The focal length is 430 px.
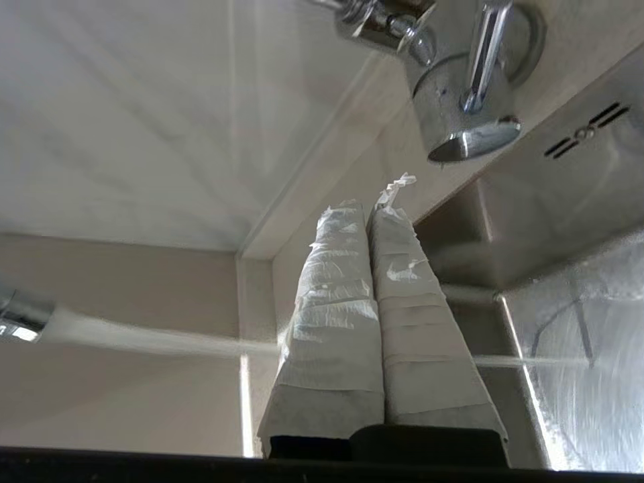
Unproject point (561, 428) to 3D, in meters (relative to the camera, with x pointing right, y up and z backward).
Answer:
(0.236, -0.185, -0.422)

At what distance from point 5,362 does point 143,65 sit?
335mm

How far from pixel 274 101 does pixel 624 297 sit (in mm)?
351

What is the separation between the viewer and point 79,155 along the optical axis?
0.386 meters

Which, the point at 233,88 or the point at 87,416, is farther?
the point at 87,416

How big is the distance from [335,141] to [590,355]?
0.311 meters

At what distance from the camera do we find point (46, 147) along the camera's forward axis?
37.4 centimetres

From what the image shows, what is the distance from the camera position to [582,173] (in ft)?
0.979

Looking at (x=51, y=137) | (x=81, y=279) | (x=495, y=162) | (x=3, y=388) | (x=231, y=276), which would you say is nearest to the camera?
(x=495, y=162)

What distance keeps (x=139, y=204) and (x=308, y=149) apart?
0.199 meters

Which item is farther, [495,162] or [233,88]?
[233,88]

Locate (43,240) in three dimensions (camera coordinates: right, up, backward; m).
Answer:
(-0.318, 0.001, -0.494)

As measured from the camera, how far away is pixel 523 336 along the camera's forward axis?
18.35 inches

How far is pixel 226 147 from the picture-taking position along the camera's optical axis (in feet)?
1.294

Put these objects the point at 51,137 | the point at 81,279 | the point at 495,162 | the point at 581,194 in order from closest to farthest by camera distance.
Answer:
the point at 495,162 < the point at 581,194 < the point at 51,137 < the point at 81,279

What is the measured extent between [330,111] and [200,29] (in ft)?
0.391

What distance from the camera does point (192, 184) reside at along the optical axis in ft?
1.445

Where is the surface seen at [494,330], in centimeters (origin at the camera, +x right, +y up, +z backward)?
(19.1, -9.8, -47.7)

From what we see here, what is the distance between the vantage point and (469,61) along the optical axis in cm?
19.6

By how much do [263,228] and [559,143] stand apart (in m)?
0.336

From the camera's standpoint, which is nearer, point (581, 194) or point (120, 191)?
point (581, 194)

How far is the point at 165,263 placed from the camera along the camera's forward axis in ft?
1.772

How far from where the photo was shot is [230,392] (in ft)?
1.692
